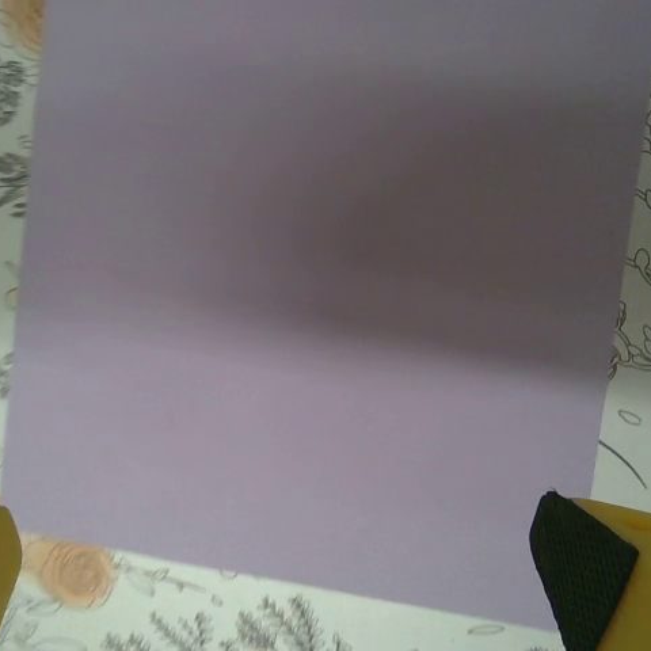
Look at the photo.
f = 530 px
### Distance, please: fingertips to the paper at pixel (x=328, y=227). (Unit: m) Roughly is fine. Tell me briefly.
approx 0.10 metres

